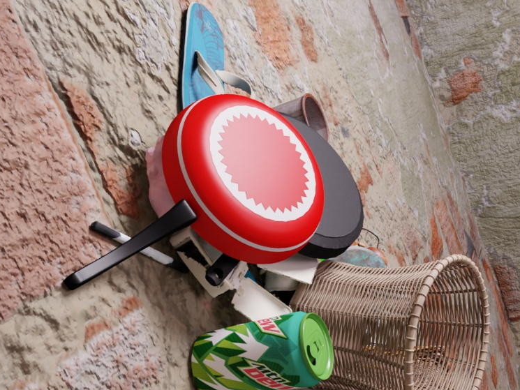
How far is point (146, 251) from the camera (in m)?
0.683
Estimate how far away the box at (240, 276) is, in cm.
79.7
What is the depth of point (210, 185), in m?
0.653
